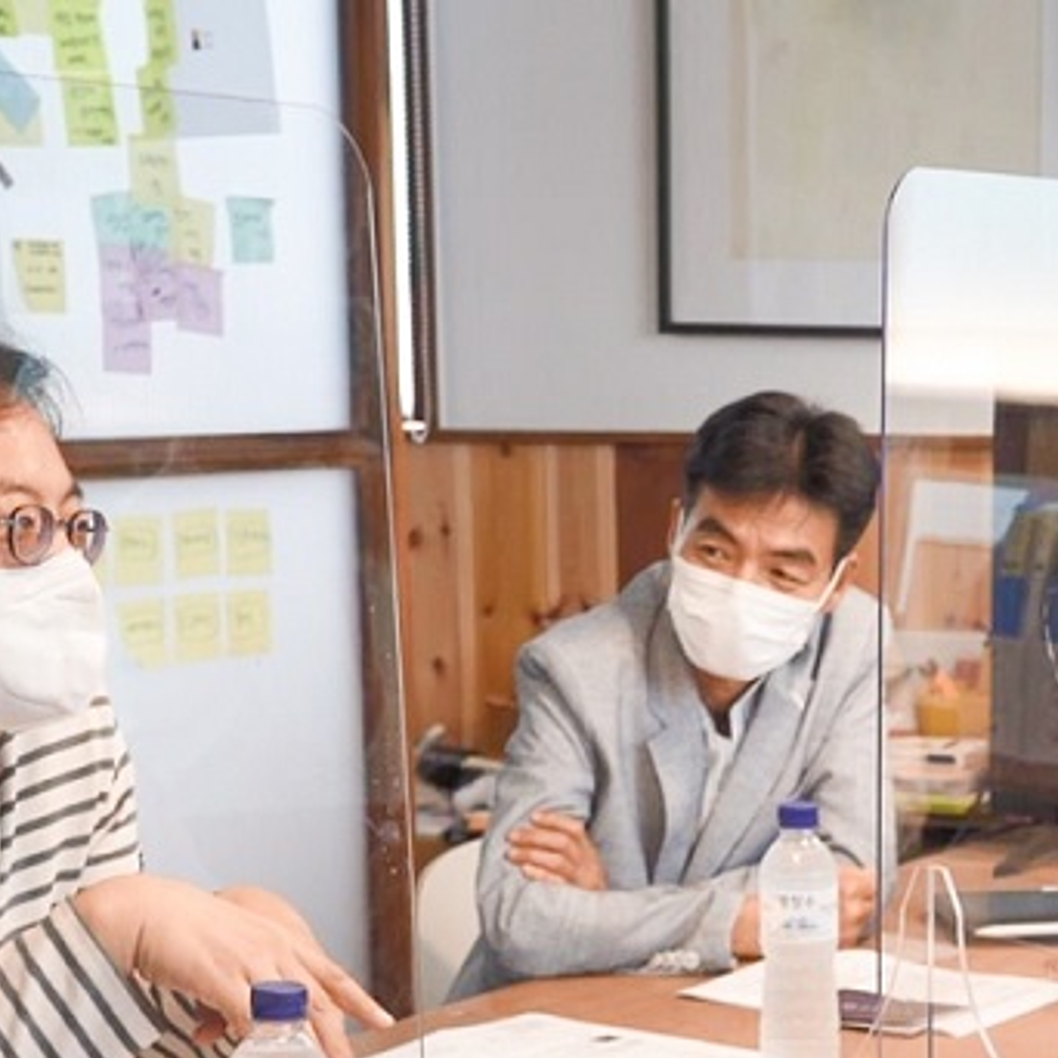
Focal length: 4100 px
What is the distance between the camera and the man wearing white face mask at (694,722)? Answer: Roughly 11.3 feet from the viewpoint.
